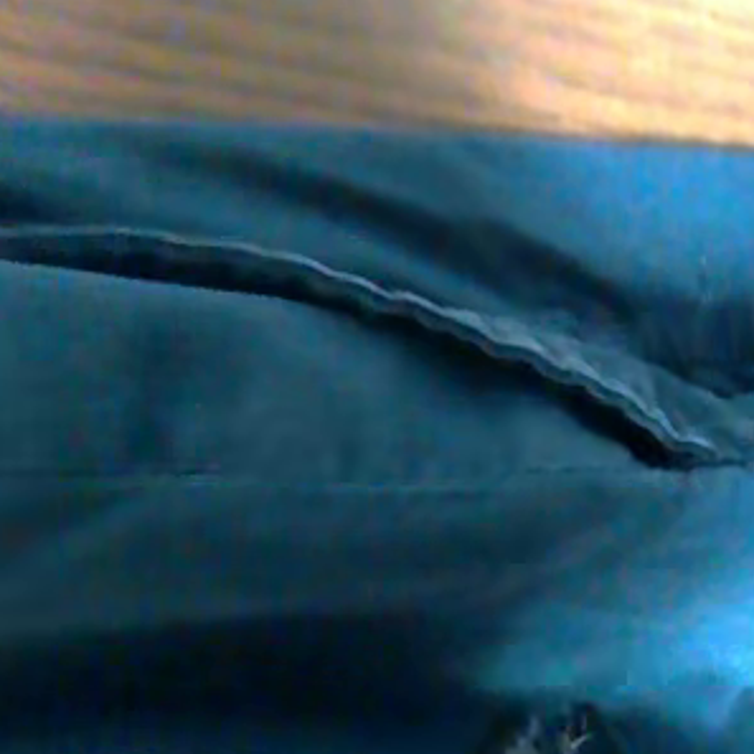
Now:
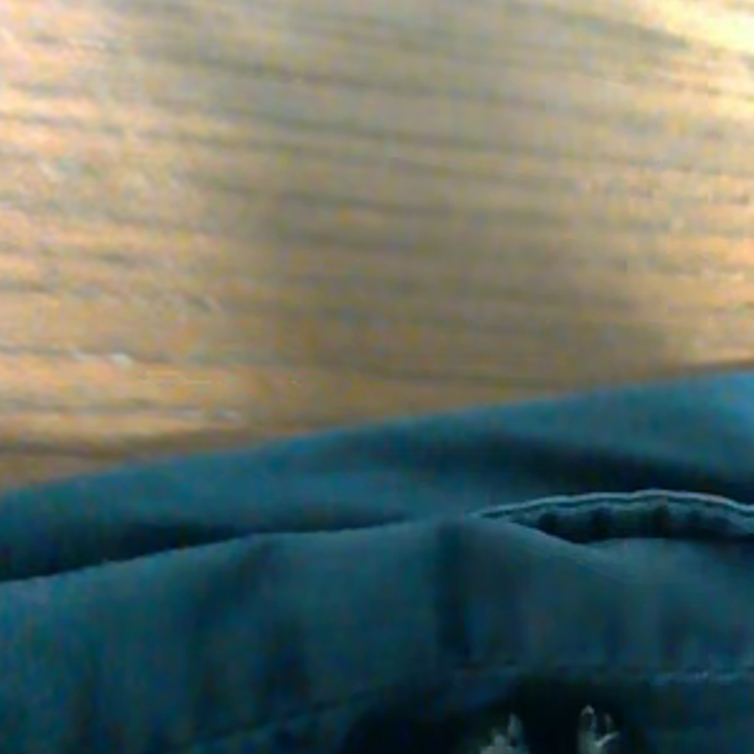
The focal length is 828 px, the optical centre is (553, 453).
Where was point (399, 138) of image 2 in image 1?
out of view
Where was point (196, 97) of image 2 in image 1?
out of view
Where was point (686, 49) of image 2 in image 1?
out of view
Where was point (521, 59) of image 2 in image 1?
out of view
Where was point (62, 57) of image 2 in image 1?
out of view
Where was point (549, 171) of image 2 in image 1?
out of view
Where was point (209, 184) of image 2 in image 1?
out of view
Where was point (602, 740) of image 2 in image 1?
on the gripper
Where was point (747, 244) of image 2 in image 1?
out of view
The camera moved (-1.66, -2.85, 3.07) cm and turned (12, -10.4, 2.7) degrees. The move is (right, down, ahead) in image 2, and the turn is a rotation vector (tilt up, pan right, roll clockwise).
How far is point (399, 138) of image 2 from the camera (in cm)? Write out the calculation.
In image 1: out of view, so can't triangulate
Depth by eye ≈ 11.8 cm
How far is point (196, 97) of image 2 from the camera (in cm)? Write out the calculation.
In image 1: out of view, so can't triangulate
Depth by eye ≈ 11.1 cm
